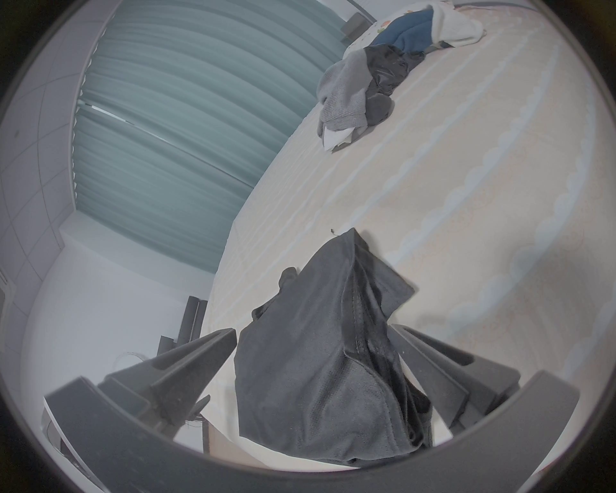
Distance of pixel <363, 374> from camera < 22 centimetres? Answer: Yes.
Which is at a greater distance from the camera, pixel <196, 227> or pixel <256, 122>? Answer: pixel <196, 227>
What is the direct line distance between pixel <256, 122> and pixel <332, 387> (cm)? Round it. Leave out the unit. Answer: 161
